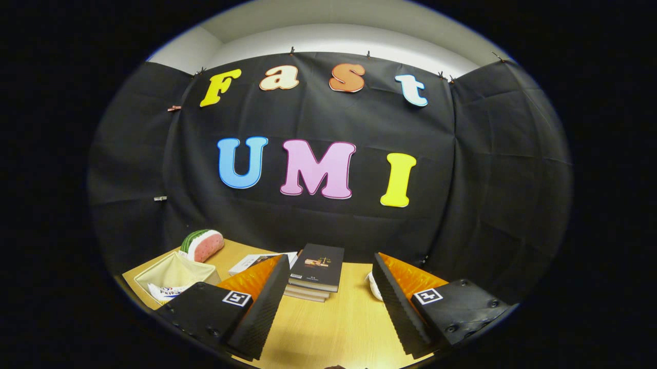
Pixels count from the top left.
From where the picture was taken, the watermelon-slice cushion at x=202, y=244 is about 55.7cm away.
From where the picture was taken, the paper at x=250, y=261 is about 58.2cm away.
From where the picture was taken, the surface at x=385, y=74 is about 77.5cm away.
From where the picture was taken, the surface at x=276, y=112 is about 79.4cm away.
From where the picture was taken, the surface at x=286, y=70 is about 74.2cm away.
From where the picture was taken, the surface at x=424, y=261 is about 97.4cm away.
From the viewpoint of this photo, the surface at x=286, y=95 is 77.8cm away.
In this image, the depth of the surface at x=271, y=219 is roughly 88.6cm.
